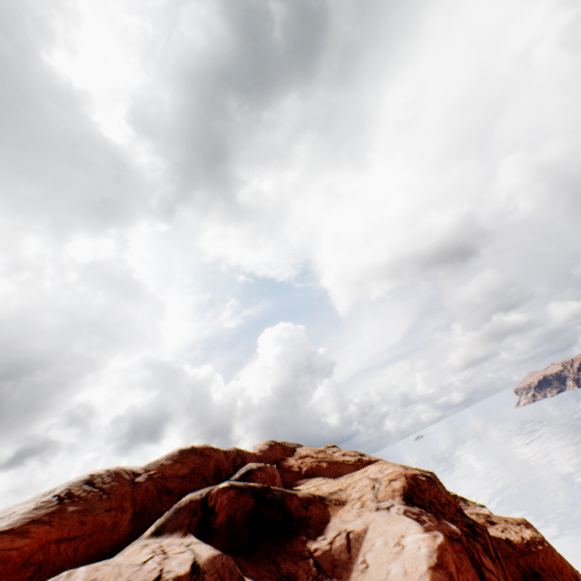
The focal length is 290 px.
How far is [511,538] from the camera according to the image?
22.5 meters

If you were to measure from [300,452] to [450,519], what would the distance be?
19.8 m

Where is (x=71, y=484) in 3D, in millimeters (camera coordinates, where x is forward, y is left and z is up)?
(19750, 14905, -13177)

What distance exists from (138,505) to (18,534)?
6.33 meters

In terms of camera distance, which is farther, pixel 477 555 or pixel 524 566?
pixel 524 566

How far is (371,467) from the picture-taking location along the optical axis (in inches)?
1033

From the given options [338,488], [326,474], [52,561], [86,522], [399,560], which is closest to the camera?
[399,560]

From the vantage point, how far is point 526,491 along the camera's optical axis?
7419cm

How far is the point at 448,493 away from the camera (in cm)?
2294

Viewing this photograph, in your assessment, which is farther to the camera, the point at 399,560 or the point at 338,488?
the point at 338,488

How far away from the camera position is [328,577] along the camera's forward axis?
14.3m

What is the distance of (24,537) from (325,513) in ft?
56.6

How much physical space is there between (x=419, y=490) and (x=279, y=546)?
10.3 m

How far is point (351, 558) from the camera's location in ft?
51.2

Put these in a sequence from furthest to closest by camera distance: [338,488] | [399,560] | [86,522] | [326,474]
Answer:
[326,474], [338,488], [86,522], [399,560]

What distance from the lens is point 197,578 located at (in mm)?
12539

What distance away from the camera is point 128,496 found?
20156 millimetres

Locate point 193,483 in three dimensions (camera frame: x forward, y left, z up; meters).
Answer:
(23.02, 7.66, -15.28)

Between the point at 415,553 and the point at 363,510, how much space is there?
18.8 ft

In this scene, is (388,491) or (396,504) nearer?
(396,504)

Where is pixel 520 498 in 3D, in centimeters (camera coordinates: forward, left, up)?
(7194, -5699, -5159)

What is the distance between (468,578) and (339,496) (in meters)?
9.23

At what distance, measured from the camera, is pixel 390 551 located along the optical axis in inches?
584
